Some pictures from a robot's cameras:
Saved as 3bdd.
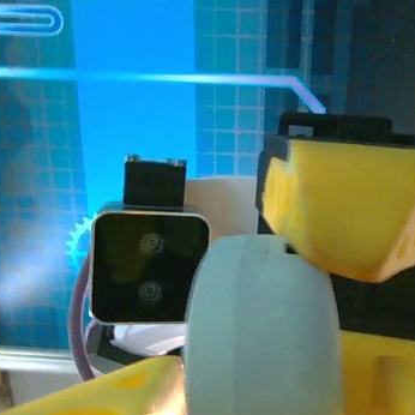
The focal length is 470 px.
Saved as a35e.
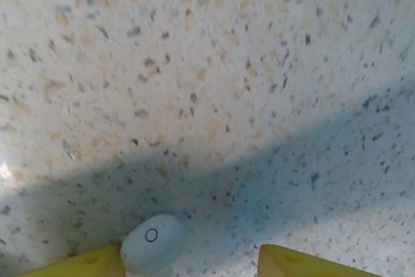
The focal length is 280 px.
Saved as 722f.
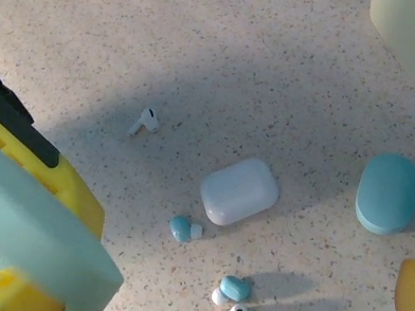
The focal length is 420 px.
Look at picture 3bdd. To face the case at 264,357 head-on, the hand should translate 2 millimetres to the left and 18 millimetres up.
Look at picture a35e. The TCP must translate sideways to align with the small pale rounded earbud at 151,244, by 12 millimetres to the left.
